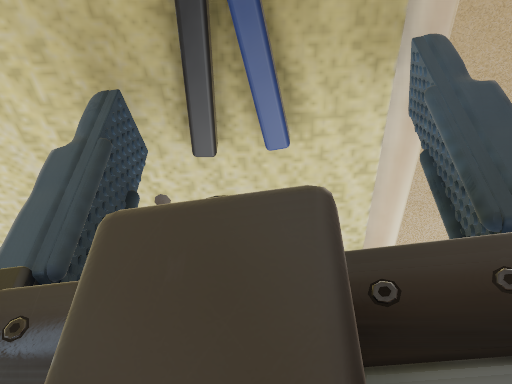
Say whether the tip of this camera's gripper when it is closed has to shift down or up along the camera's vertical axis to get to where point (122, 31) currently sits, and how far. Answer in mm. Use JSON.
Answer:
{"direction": "up", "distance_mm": 24}

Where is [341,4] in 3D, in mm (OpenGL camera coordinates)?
(28, 62, -150)

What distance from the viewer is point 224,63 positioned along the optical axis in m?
0.165

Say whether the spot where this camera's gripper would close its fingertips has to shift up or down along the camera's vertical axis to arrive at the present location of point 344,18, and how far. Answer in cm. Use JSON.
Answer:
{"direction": "up", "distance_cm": 2.7}

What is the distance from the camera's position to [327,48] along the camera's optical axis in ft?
0.527

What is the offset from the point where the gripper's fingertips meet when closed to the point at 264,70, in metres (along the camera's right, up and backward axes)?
(-0.001, 0.010, -0.001)

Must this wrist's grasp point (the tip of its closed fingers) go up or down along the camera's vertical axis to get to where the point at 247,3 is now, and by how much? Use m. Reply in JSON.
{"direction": "up", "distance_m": 0.026}

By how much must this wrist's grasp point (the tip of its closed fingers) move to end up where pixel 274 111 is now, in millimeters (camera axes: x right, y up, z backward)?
(3, -2, -12)

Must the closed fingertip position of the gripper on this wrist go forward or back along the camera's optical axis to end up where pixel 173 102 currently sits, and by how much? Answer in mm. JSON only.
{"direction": "forward", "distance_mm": 22}

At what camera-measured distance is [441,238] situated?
1.376m

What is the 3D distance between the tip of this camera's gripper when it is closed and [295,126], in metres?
0.032

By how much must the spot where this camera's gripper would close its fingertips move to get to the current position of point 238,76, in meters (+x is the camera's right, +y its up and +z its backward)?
(-0.010, 0.011, -0.014)

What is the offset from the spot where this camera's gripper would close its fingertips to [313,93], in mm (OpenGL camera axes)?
(18, 6, -19)

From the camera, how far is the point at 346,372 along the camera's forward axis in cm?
4.0

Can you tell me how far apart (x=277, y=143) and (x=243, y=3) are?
5.6cm

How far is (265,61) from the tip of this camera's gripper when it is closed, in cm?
1.3

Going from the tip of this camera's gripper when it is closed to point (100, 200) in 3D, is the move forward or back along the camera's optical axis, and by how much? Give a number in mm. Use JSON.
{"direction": "back", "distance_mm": 27}

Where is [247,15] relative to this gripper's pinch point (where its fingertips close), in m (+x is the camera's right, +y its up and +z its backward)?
(-0.006, 0.024, 0.013)
